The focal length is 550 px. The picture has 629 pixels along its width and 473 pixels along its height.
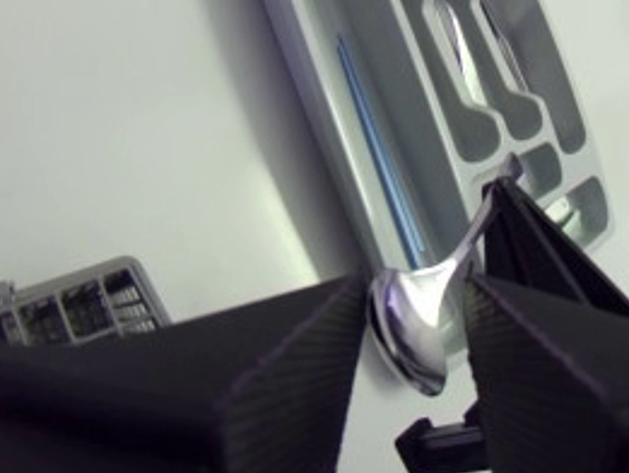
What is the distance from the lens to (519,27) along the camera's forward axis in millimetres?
482

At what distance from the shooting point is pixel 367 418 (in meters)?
0.364

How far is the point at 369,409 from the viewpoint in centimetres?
36.6

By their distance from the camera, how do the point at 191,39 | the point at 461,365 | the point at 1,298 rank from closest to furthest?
the point at 1,298 → the point at 191,39 → the point at 461,365

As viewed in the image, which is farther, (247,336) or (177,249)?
(177,249)

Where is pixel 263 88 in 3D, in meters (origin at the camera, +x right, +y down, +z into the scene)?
(-0.037, -0.101, 0.368)

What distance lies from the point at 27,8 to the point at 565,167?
44.5cm

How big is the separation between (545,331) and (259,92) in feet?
1.077

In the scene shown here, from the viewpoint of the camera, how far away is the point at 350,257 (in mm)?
380

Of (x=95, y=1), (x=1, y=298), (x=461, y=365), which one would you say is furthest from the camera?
(x=461, y=365)

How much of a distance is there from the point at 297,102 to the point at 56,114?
0.552 feet

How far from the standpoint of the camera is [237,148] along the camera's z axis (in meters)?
0.353

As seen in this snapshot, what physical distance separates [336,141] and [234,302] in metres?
0.118

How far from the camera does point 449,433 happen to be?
203 millimetres

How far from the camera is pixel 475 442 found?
0.191m

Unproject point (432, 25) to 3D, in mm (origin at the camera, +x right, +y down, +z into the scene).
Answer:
(96, -174, 420)

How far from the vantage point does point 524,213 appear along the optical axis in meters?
0.162

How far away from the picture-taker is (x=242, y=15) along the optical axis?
368 millimetres

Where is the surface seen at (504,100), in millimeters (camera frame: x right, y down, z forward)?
(169, -120, 455)

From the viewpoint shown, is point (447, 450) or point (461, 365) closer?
point (447, 450)

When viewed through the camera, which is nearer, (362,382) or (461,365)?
(362,382)

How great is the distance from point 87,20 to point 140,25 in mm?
37
